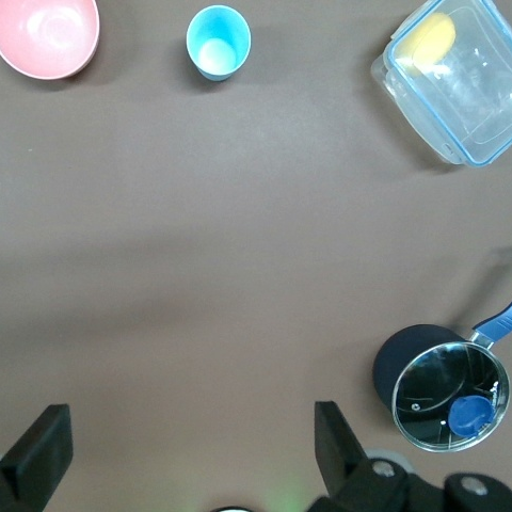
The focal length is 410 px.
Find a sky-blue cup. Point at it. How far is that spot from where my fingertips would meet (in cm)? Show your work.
Where the fingertips would meet: pixel (195, 408), depth ≈ 16.4 cm
Sky-blue cup: pixel (218, 32), depth ≈ 53.5 cm
Forward = object depth - fingertip depth = 53.5 - 16.4 = 37.1 cm
Right of the fingertips ≈ 0.5 cm
Down from the fingertips ≈ -35.4 cm
Total distance = √(forward² + right² + down²) = √(37.1² + 0.5² + (-35.4)²) = 51.3 cm
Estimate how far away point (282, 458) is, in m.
0.687
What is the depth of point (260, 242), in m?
0.615
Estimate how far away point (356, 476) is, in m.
0.104
